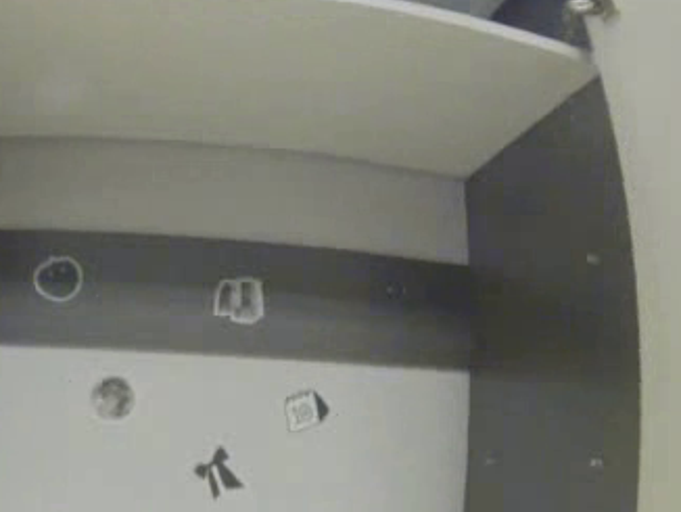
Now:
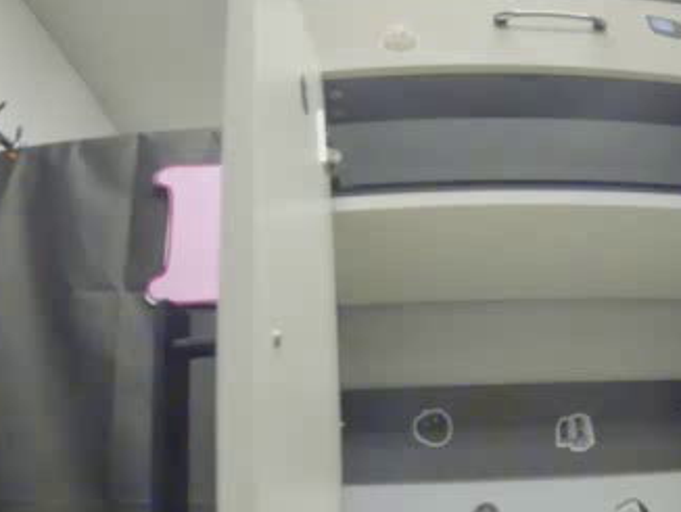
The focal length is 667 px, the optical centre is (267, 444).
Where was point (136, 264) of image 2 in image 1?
out of view
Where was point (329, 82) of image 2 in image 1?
out of view
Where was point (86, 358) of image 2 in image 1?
out of view
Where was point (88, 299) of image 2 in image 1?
out of view
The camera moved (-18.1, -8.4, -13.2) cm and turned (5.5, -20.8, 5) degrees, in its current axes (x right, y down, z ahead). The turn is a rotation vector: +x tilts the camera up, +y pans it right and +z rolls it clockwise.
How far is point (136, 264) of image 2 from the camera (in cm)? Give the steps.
Match in image 1: out of view, so can't triangulate
Depth by eye ≈ 119.3 cm
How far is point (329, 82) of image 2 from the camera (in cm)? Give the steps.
Match in image 1: out of view, so can't triangulate
Depth by eye ≈ 56.1 cm
